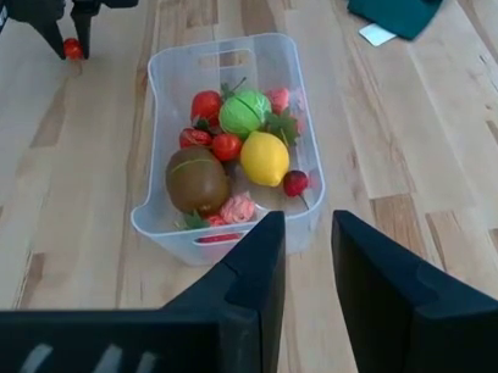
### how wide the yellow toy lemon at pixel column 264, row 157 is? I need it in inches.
1.8 inches

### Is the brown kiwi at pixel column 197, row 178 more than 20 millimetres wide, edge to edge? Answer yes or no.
yes

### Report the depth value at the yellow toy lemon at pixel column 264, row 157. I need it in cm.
34.4 centimetres

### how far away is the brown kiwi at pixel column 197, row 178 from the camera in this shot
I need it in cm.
33.0 centimetres

